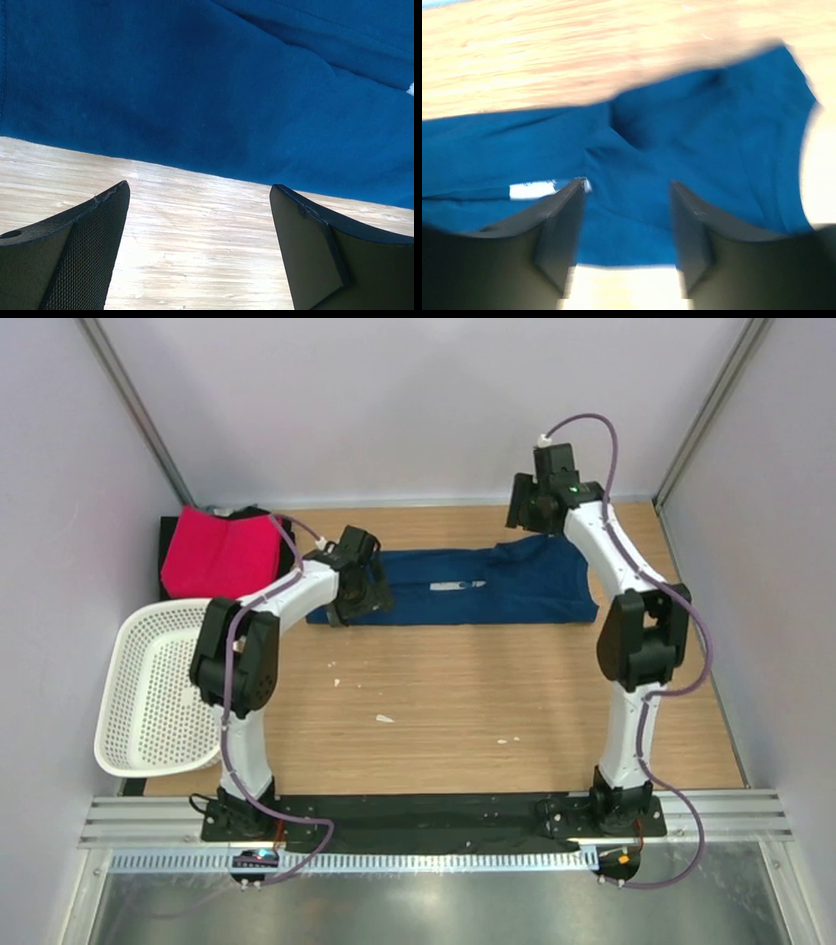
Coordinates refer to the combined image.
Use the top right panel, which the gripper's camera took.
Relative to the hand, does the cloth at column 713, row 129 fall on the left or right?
right

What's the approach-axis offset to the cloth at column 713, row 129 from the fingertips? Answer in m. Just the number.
0.120

